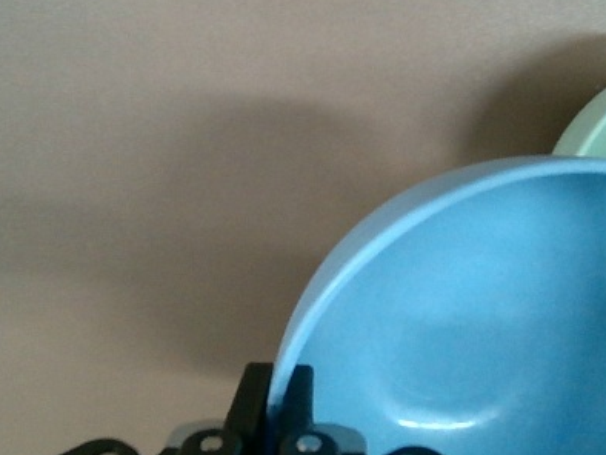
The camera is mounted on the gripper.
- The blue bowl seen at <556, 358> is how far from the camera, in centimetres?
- It's roughly 18.4 cm from the lens.
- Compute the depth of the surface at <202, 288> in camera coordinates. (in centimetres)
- Somewhere near 27.7 cm.
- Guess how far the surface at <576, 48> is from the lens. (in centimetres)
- It's 24.3 cm away.
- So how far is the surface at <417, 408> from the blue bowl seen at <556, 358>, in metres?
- That's roughly 0.045 m.
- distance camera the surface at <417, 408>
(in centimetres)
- The depth is 19.0 cm.
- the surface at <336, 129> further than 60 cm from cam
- Nope.
